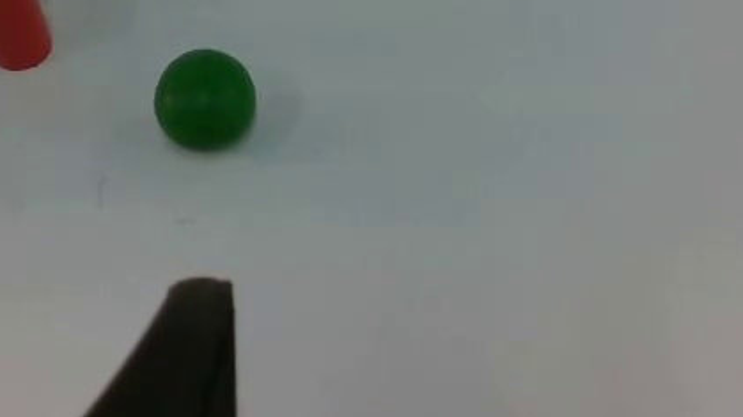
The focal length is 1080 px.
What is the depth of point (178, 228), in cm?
44.5
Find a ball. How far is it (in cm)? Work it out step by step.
Pixel: (206, 98)
Edge pixels: (153, 99), (256, 99)
Size in pixels = 256 − 153 = 103 px
Actual size ≈ 4.3 cm
Depth = focal length × actual size ÷ size in pixels = 1080 × 4.3 ÷ 103 = 45.1 cm
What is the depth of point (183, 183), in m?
0.459
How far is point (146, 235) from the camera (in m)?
0.444
